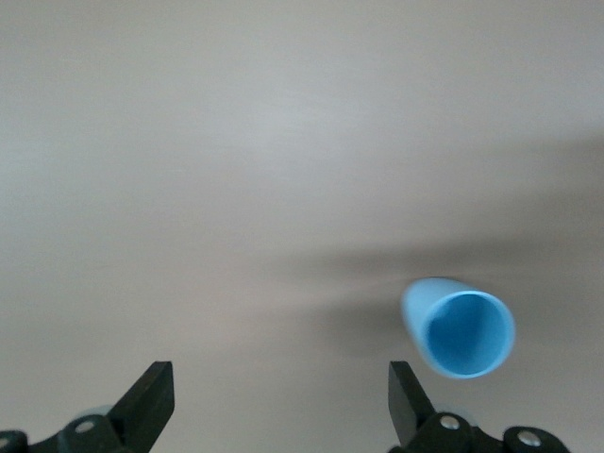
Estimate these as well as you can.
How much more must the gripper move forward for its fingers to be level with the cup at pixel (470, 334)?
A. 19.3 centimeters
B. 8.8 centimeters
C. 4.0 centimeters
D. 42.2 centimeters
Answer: A
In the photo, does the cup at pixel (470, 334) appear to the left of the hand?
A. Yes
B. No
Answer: B
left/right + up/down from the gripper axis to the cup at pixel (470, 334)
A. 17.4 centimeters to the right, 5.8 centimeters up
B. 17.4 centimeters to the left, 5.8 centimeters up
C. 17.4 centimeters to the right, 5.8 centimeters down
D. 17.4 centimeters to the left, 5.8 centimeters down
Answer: C
